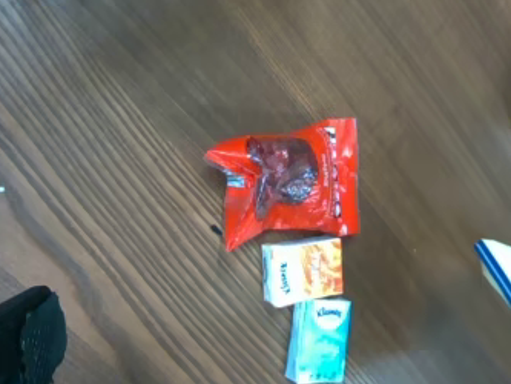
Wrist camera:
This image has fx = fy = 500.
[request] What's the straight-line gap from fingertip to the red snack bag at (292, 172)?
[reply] The gap between the jaw tips and the red snack bag is about 13.0 inches.
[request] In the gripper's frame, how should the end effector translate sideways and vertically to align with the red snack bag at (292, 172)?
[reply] In gripper coordinates, pointing the fingers straight at the red snack bag at (292, 172) calls for a shift of 0.7 inches to the left and 5.6 inches down.
